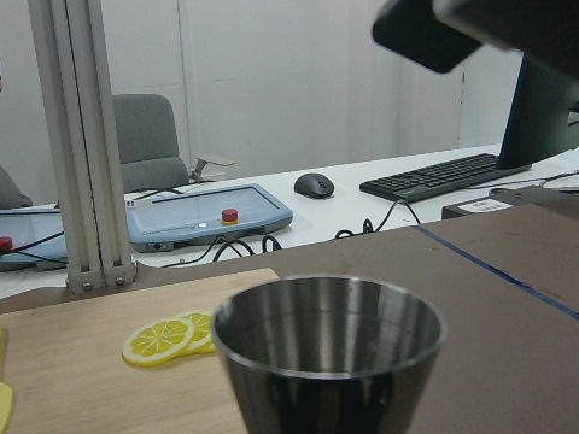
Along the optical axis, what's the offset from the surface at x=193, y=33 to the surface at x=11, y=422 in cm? -206
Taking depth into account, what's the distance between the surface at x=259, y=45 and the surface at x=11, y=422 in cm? 239
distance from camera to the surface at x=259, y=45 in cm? 257
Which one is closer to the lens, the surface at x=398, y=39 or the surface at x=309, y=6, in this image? surface at x=398, y=39
